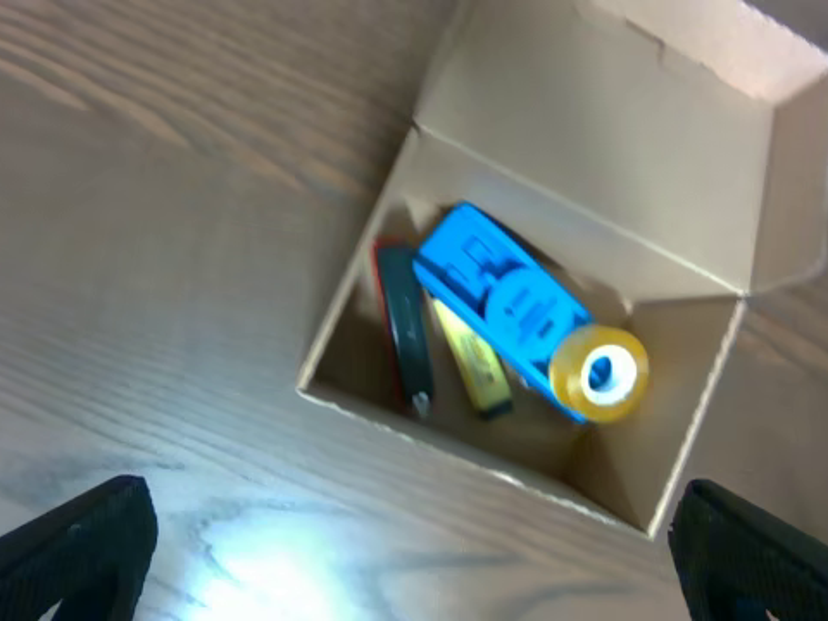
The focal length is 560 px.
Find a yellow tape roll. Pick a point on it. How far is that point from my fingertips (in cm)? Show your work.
Where the fingertips would meet: pixel (403, 510), depth ≈ 9.5 cm
Yellow tape roll: pixel (599, 371), depth ≈ 31.7 cm
Forward = object depth - fingertip depth = 31.7 - 9.5 = 22.2 cm
Right of the fingertips ≈ 10.9 cm
Down from the fingertips ≈ 0.0 cm
Total distance = √(forward² + right² + down²) = √(22.2² + 10.9² + 0.0²) = 24.7 cm
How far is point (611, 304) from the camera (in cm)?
37.7
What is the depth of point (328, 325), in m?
0.250
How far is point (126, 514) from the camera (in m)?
0.092
